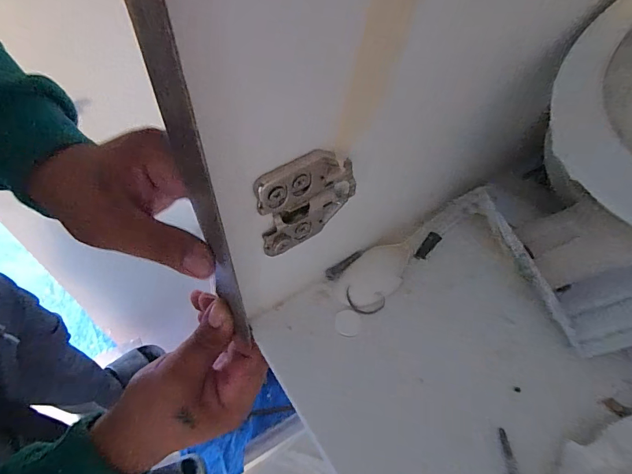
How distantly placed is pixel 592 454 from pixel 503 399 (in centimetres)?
3.8

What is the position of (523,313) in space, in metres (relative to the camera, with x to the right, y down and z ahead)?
(0.119, 0.044, 0.235)

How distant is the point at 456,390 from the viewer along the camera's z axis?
208 mm

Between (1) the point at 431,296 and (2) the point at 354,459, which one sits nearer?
(2) the point at 354,459

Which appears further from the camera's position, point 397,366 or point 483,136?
point 483,136

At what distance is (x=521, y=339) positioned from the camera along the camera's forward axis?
0.225 m

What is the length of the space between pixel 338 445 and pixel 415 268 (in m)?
0.115

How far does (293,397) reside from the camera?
20.6 cm

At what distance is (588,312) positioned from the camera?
0.741 ft

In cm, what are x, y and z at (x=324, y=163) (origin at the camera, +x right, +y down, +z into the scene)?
(0.3, -3.1, 16.1)

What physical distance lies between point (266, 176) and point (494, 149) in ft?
0.555

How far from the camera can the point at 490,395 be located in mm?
207

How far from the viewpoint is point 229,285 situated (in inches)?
9.67

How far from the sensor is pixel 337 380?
0.694ft

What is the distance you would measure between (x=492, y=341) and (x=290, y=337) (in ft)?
0.371

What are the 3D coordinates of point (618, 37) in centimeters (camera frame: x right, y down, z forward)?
(14.4, -9.6, 20.0)

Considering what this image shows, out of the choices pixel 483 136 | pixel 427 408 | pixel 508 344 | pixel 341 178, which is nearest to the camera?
pixel 341 178

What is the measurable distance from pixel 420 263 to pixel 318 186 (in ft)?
0.366

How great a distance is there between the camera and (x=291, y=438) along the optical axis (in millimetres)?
749

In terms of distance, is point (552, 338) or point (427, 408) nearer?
point (427, 408)

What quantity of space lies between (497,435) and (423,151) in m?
0.166

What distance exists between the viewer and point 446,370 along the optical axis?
21.5 centimetres

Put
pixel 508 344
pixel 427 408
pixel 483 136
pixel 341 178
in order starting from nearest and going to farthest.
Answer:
1. pixel 341 178
2. pixel 427 408
3. pixel 508 344
4. pixel 483 136
